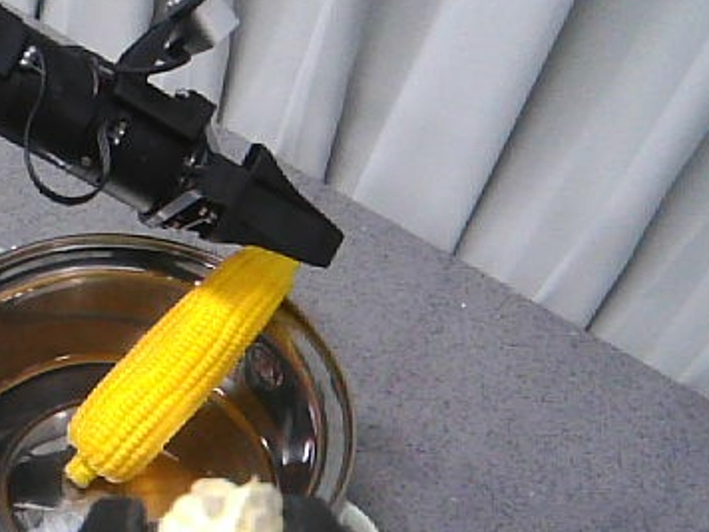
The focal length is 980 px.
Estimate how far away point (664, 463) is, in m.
0.719
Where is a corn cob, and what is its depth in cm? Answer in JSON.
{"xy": [154, 391], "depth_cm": 53.1}
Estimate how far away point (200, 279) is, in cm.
58.4
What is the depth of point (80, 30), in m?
0.945
